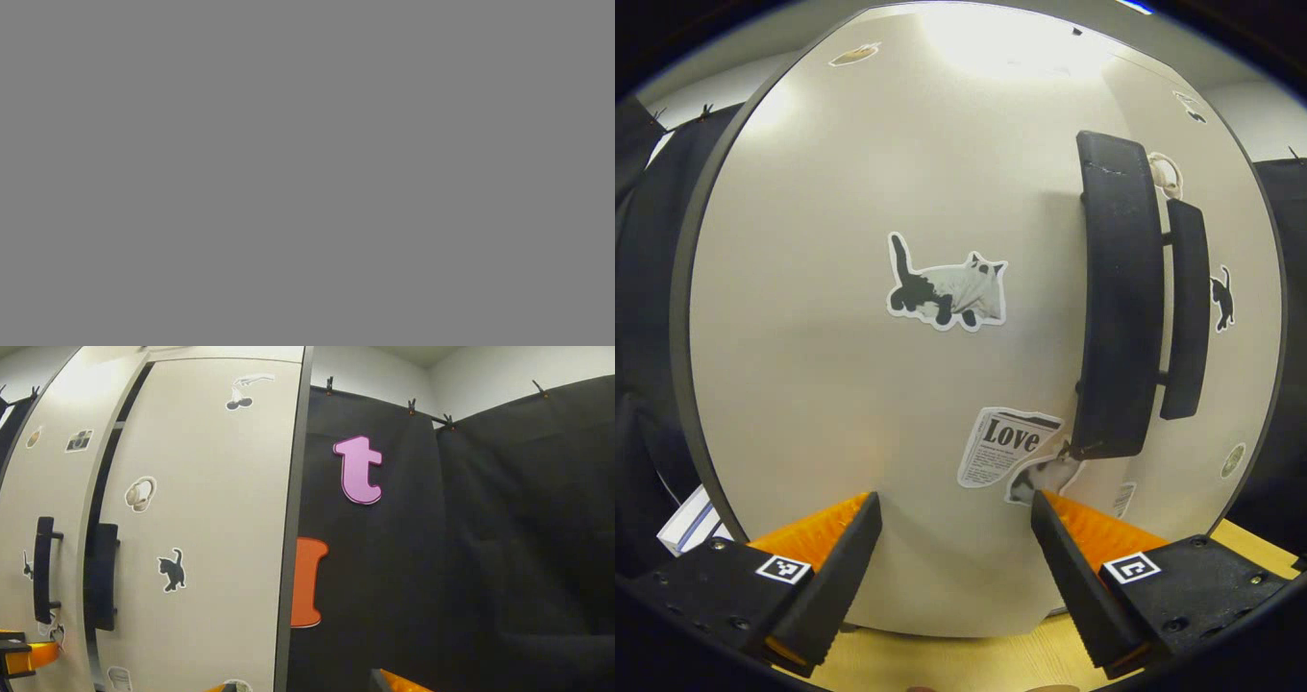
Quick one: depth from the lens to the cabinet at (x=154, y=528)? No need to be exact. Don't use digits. thirty-two centimetres
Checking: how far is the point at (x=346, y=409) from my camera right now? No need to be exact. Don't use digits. one hundred nineteen centimetres
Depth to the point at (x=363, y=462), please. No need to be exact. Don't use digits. one hundred eleven centimetres
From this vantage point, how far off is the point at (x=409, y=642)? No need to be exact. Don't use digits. ninety-five centimetres
